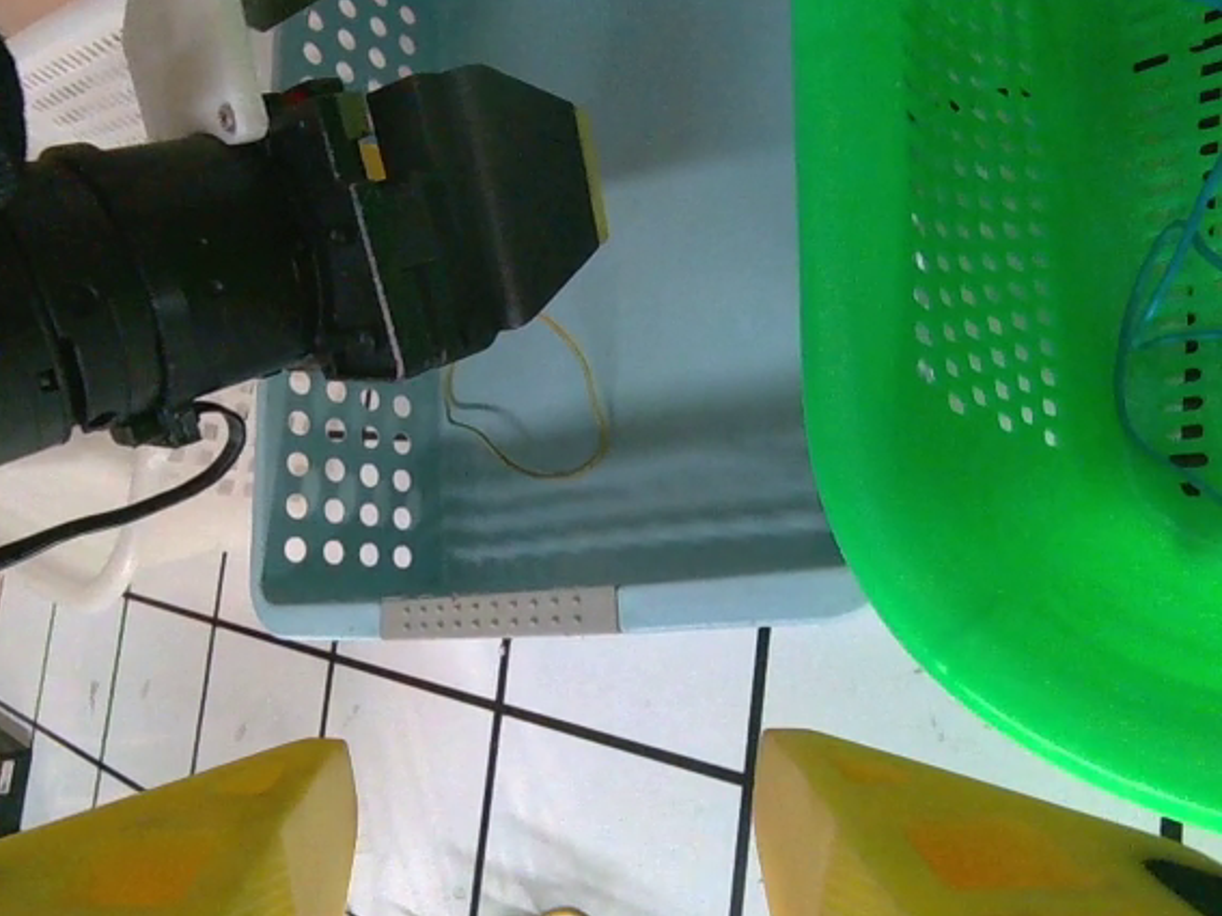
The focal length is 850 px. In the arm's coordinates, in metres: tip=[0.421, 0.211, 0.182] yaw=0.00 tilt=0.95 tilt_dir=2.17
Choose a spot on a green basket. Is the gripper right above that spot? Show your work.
Green basket: at (1009, 104)
Where the gripper would land: (952, 724)
Offset right in the image ≈ 0.043 m
Offset up in the image ≈ 0.142 m
Image right, in the arm's axes = (cos(yaw), sin(yaw)) = (cos(0.00), sin(0.00)) = (1.000, 0.000)
Image up, in the arm's axes = (-sin(yaw), cos(yaw)) = (0.000, 1.000)
Move = offset right × image right + offset up × image up = 0.043 × (1.000, 0.000) + 0.142 × (0.000, 1.000) = (0.043, 0.142) m
Goal = tip + move = (0.421, 0.211) + (0.043, 0.142) = (0.464, 0.353) m
Length of the move = √(0.043² + 0.142²) = 0.148 m
Lined up (within 0.02 m)? 0.148 ≥ 0.02, so no
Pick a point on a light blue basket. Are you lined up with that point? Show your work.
Light blue basket: at (386, 514)
Where the gripper would land: (952, 724)
Offset right in the image ≈ -0.179 m
Offset up in the image ≈ 0.078 m
Image right, in the arm's axes = (cos(yaw), sin(yaw)) = (cos(0.00), sin(0.00)) = (1.000, 0.000)
Image up, in the arm's axes = (-sin(yaw), cos(yaw)) = (0.000, 1.000)
Move = offset right × image right + offset up × image up = -0.179 × (1.000, 0.000) + 0.078 × (0.000, 1.000) = (-0.179, 0.078) m
Goal = tip + move = (0.421, 0.211) + (-0.179, 0.078) = (0.242, 0.289) m
Length of the move = √((-0.179)² + 0.078²) = 0.195 m
Lined up (within 0.02 m)? 0.195 ≥ 0.02, so no
